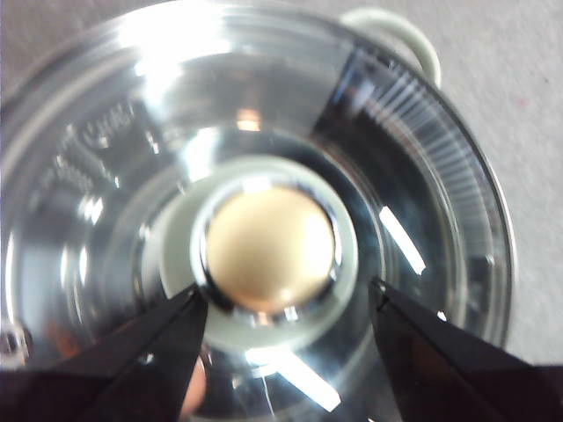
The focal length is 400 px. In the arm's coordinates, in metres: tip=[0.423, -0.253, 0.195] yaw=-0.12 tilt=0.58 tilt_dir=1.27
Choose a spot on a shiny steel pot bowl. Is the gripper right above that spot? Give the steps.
Shiny steel pot bowl: at (179, 100)
Going straight down, the gripper lands at: (287, 292)
Offset right in the image ≈ -0.050 m
Offset up in the image ≈ 0.103 m
Image right, in the arm's axes = (cos(yaw), sin(yaw)) = (cos(-0.12), sin(-0.12)) = (0.993, -0.120)
Image up, in the arm's axes = (-sin(yaw), cos(yaw)) = (0.120, 0.993)
Move = offset right * image right + offset up * image up = -0.050 * (0.993, -0.120) + 0.103 * (0.120, 0.993) = (-0.037, 0.108) m
Target = tip + move = (0.423, -0.253) + (-0.037, 0.108) = (0.386, -0.145) m
Length of the move = sqrt((-0.037)^2 + 0.108^2) = 0.114 m
Lined up (within 0.02 m)? 0.114 >= 0.02, so no
